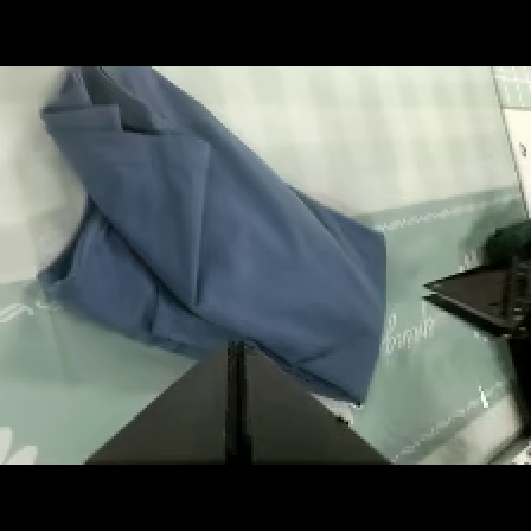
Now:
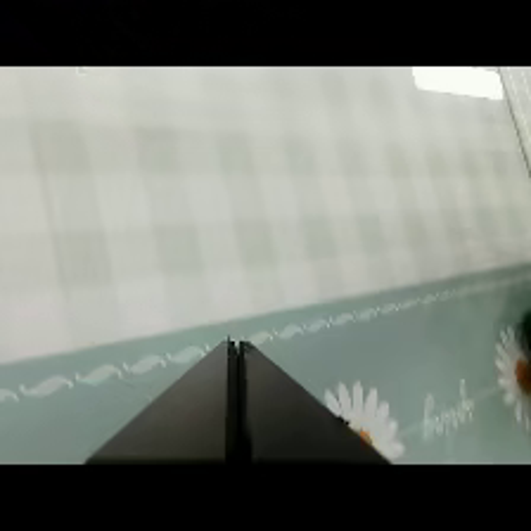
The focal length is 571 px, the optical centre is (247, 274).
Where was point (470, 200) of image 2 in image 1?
[440, 122]
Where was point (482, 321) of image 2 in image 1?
[446, 243]
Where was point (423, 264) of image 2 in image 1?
[390, 186]
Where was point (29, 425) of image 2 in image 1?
out of view
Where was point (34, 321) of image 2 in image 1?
out of view
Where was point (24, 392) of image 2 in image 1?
out of view
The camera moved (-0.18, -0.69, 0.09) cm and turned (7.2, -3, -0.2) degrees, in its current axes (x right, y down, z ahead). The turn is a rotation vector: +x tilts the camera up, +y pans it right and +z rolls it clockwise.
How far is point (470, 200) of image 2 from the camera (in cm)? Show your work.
In image 1: (440, 122)
Lens distortion: small
Without the rotation = (440, 122) rotated by (-7.2, 3, 0.2) degrees = (469, 195)
Parallax in y = 195 - 200 = -5 px, too small to triangulate
Depth by eye ≈ 70.1 cm
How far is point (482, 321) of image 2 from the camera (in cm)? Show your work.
In image 1: (446, 243)
Lens distortion: small
Without the rotation = (446, 243) rotated by (-7.2, 3, 0.2) degrees = (480, 316)
Parallax in y = 316 - 321 = -5 px, too small to triangulate
Depth by eye ≈ 65.2 cm
